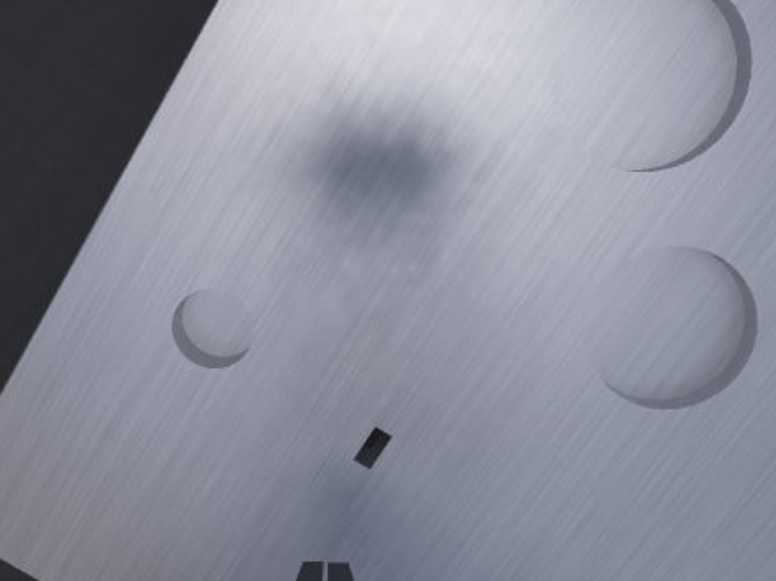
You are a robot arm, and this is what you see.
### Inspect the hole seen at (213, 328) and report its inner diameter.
approximately 18 mm

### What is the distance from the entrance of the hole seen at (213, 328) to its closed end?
approximately 9 mm

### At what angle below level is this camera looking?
approximately 78 deg

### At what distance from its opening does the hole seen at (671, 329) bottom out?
approximately 6 mm

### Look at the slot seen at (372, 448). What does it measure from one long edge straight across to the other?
approximately 4 mm

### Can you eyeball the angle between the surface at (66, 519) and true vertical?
approximately 90 deg

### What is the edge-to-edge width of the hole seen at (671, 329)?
approximately 36 mm

